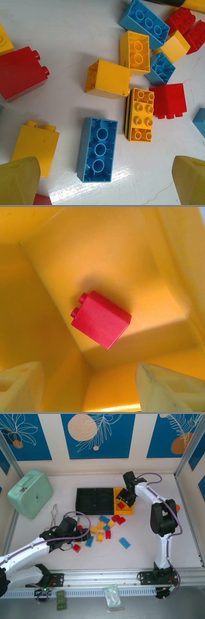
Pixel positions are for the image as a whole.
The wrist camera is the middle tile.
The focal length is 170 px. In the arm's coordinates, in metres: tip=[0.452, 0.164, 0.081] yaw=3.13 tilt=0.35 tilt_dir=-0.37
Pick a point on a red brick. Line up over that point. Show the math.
Red brick: at (100, 319)
Where the gripper would land: (108, 334)
Offset right in the image ≈ -0.006 m
Offset up in the image ≈ 0.013 m
Image right, in the arm's axes = (cos(yaw), sin(yaw)) = (cos(3.13), sin(3.13)) = (-1.000, 0.012)
Image up, in the arm's axes = (-sin(yaw), cos(yaw)) = (-0.012, -1.000)
Move = offset right × image right + offset up × image up = -0.006 × (-1.000, 0.012) + 0.013 × (-0.012, -1.000) = (0.006, -0.013) m
Goal = tip + move = (0.452, 0.164) + (0.006, -0.013) = (0.458, 0.151) m
Distance to move = √(0.006² + (-0.013)²) = 0.014 m
Lined up before the move (within 0.02 m)? 0.014 < 0.02, so yes
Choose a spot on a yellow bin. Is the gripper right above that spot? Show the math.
Yellow bin: at (38, 271)
Where the gripper would land: (108, 334)
Offset right in the image ≈ -0.070 m
Offset up in the image ≈ 0.044 m
Image right, in the arm's axes = (cos(yaw), sin(yaw)) = (cos(3.13), sin(3.13)) = (-1.000, 0.012)
Image up, in the arm's axes = (-sin(yaw), cos(yaw)) = (-0.012, -1.000)
Move = offset right × image right + offset up × image up = -0.070 × (-1.000, 0.012) + 0.044 × (-0.012, -1.000) = (0.069, -0.045) m
Goal = tip + move = (0.452, 0.164) + (0.069, -0.045) = (0.521, 0.119) m
Distance to move = √(0.069² + (-0.045)²) = 0.082 m
Lined up (within 0.02 m)? 0.082 ≥ 0.02, so no
